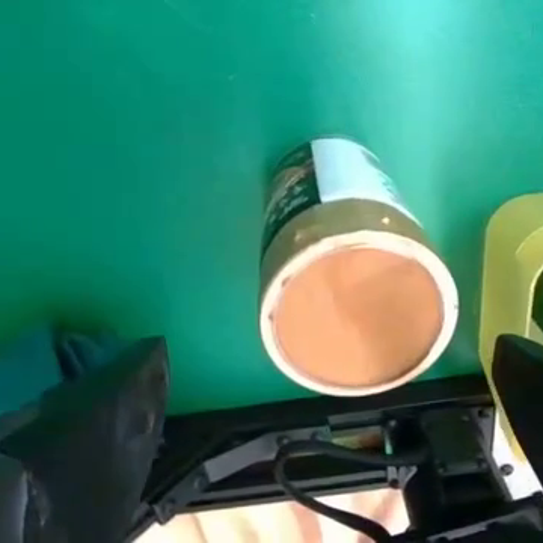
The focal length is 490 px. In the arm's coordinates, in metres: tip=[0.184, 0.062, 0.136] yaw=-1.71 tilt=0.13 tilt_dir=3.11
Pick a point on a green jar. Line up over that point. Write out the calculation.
Green jar: at (353, 272)
Going straight down, the gripper lands at: (327, 279)
Error right in the image ≈ 0.008 m
Error up in the image ≈ 0.002 m
Image right, in the arm's axes = (cos(yaw), sin(yaw)) = (cos(-1.71), sin(-1.71)) = (-0.139, -0.990)
Image up, in the arm's axes = (-sin(yaw), cos(yaw)) = (0.990, -0.139)
Move = error right × image right + error up × image up = 0.008 × (-0.139, -0.990) + 0.002 × (0.990, -0.139) = (0.001, -0.008) m
New position = tip + move = (0.184, 0.062) + (0.001, -0.008) = (0.185, 0.054) m
Distance to move = √(0.001² + (-0.008)²) = 0.008 m
Already lined up (within 0.02 m)? 0.008 < 0.02, so yes
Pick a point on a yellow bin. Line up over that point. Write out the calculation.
Yellow bin: at (527, 227)
Going straight down, the gripper lands at: (327, 279)
Error right in the image ≈ 0.097 m
Error up in the image ≈ -0.017 m, ignoring height (the point only appears above the landing spot because of the viewpoint)
Image right, in the arm's axes = (cos(yaw), sin(yaw)) = (cos(-1.71), sin(-1.71)) = (-0.139, -0.990)
Image up, in the arm's axes = (-sin(yaw), cos(yaw)) = (0.990, -0.139)
Move = error right × image right + error up × image up = 0.097 × (-0.139, -0.990) + (-0.017) × (0.990, -0.139) = (-0.030, -0.094) m
New position = tip + move = (0.184, 0.062) + (-0.030, -0.094) = (0.154, -0.032) m
Distance to move = √((-0.030)² + (-0.094)²) = 0.099 m
Already lined up (within 0.02 m)? 0.099 ≥ 0.02, so no
